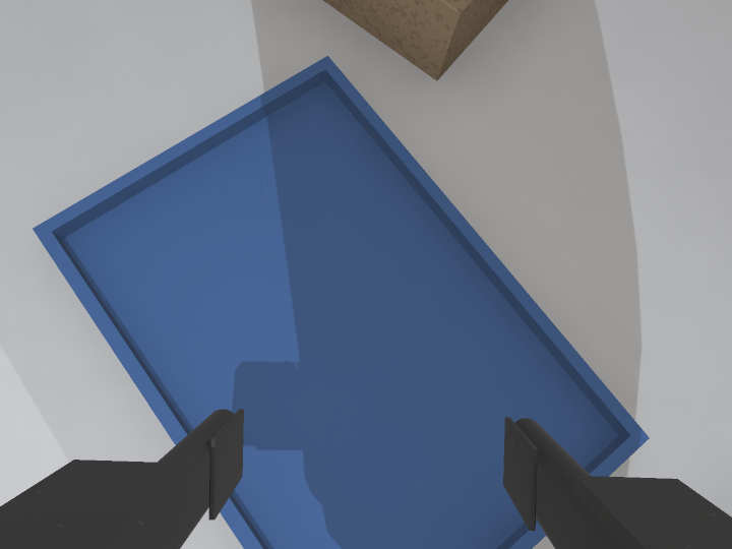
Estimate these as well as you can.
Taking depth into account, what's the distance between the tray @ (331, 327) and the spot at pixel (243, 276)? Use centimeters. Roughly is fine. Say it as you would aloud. Five centimetres.
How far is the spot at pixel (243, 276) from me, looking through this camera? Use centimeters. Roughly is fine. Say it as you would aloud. Twenty-seven centimetres.
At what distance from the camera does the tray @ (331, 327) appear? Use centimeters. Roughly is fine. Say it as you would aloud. Twenty-six centimetres.
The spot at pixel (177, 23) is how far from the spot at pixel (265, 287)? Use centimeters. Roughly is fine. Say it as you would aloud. Sixteen centimetres.
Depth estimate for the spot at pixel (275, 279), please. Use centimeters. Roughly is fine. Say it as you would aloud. Twenty-seven centimetres.
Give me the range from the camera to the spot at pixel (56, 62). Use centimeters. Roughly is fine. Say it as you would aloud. Twenty-nine centimetres.
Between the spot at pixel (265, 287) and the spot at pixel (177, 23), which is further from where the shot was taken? The spot at pixel (177, 23).
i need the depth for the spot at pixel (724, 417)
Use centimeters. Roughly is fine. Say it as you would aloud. Twenty-seven centimetres.
